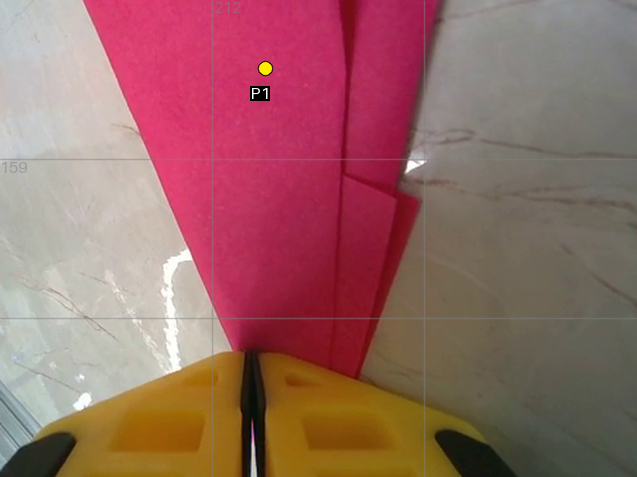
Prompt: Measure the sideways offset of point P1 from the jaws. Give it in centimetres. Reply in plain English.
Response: My estimate is 0.1 cm right.

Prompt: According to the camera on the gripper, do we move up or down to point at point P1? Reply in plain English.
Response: Go up.

